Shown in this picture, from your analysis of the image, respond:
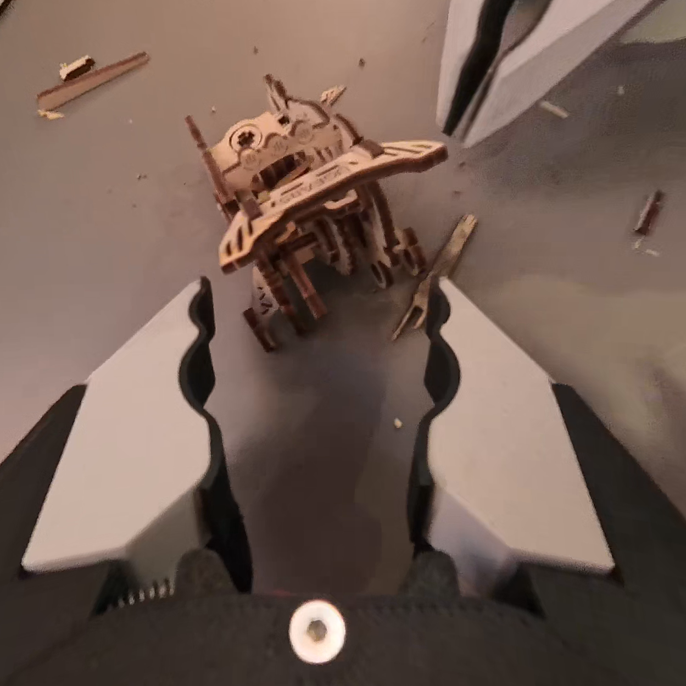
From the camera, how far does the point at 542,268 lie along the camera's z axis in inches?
6.72

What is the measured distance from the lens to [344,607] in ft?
0.173

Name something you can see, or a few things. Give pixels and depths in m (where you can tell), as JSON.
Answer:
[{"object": "half-built wooden model", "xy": [318, 208], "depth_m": 0.123}, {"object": "thin forked wooden stick", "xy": [438, 271]}, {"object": "grey table", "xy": [22, 254], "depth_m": 0.175}]

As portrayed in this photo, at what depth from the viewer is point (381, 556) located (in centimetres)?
14.9

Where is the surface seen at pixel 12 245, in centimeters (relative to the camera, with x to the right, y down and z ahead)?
(-13.8, -4.1, 17.6)

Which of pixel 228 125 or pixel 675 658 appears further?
pixel 228 125

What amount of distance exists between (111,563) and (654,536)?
0.248ft

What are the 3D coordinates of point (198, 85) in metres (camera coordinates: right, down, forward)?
(-0.066, -0.117, 0.192)

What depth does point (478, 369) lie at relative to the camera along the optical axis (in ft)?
0.313

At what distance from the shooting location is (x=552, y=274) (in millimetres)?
170

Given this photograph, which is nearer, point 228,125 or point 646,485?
point 646,485

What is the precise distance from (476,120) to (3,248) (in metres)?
0.190

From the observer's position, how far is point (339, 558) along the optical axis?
149mm

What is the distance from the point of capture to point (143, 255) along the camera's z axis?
17.4cm

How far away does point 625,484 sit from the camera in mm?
73

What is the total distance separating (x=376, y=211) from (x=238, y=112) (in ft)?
0.325

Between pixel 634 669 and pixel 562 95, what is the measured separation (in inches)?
8.02
